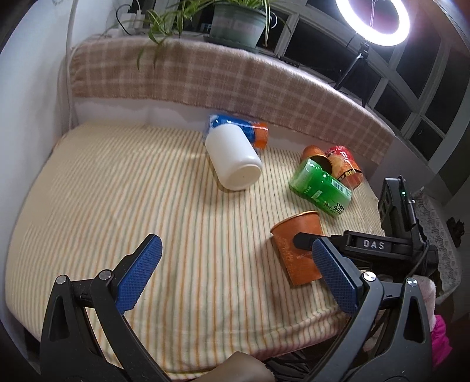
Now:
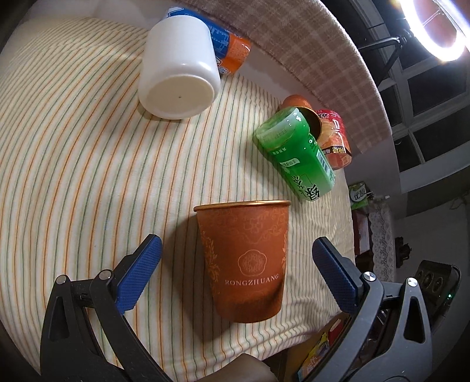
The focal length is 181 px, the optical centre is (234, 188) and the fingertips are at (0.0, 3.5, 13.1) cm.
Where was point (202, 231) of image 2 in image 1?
[278, 238]
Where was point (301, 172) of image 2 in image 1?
[325, 198]
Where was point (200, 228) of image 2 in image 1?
[276, 238]
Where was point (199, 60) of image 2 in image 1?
[247, 155]
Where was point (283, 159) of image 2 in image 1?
[312, 193]
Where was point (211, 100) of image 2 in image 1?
[260, 174]
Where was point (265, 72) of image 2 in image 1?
[283, 138]
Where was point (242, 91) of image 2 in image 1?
[272, 158]
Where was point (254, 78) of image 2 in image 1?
[277, 144]
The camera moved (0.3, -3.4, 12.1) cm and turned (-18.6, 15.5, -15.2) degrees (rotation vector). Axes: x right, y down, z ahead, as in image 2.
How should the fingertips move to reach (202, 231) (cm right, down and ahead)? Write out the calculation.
In image 1: (278, 238)
Lens distortion: too large to triangulate
Depth by eye: about 11.6 cm
Right of the camera: about -2.1 cm
Down from the camera: about 2.9 cm
From the fingertips = (right, down, depth) - fingertips = (-2.1, 2.9, 11.6) - (0.0, 3.5, 13.1) = (-2.1, -0.6, -1.5) cm
Between the fingers? maybe
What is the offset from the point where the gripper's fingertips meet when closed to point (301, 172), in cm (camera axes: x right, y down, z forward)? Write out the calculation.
In image 1: (325, 198)
Lens distortion: too large to triangulate
Depth by eye: about 21.4 cm
Right of the camera: about 8.2 cm
Down from the camera: about -2.0 cm
From the fingertips = (right, down, depth) - fingertips = (8.2, -2.0, 21.4) - (0.0, 3.5, 13.1) = (8.2, -5.5, 8.3) cm
Between the fingers? no
